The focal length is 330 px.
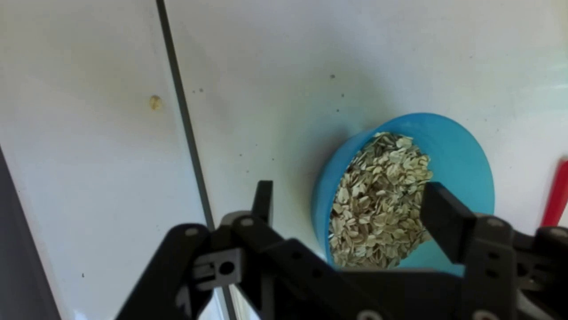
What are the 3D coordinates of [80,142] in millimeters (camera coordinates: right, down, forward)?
(-101, -9, 159)

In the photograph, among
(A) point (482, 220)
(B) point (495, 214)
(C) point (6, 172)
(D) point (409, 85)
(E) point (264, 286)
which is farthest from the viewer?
(B) point (495, 214)

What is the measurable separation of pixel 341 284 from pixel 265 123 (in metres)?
0.126

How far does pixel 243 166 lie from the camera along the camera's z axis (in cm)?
19.0

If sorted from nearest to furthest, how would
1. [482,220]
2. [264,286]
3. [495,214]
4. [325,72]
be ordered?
[264,286], [482,220], [325,72], [495,214]

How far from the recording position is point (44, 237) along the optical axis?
158 millimetres

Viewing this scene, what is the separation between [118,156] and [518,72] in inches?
11.62

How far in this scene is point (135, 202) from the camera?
171 mm

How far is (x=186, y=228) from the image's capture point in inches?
4.34

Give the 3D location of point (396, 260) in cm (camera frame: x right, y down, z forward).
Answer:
(7.6, 6.9, 22.6)

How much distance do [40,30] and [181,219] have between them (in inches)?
4.39

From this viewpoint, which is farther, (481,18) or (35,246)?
(481,18)

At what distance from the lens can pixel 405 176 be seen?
0.749ft

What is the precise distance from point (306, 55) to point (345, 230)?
114 mm

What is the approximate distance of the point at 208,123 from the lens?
180 mm

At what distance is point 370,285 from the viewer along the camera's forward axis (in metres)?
0.088

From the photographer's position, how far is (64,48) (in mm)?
153

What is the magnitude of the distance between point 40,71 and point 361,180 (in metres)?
0.184

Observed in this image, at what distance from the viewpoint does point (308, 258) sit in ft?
0.301

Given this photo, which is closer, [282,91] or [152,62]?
[152,62]

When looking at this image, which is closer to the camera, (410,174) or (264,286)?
(264,286)

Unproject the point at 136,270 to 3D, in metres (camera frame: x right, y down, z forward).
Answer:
(-0.080, 0.059, 0.175)

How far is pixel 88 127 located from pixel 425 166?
20.9 cm
